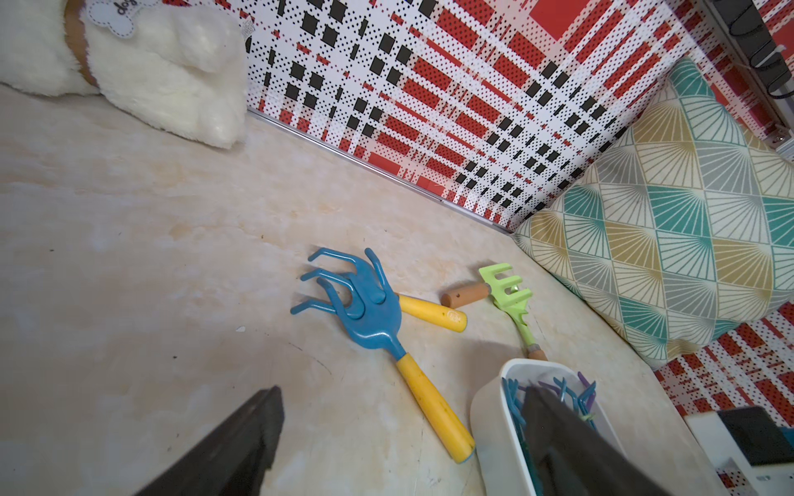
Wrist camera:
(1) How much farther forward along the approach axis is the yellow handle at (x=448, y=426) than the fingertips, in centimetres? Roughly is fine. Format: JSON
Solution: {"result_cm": 10}
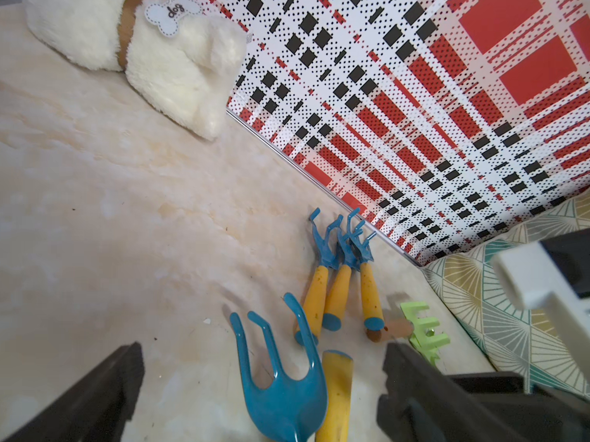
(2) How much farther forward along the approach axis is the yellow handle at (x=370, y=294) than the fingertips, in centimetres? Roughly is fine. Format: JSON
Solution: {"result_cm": 22}
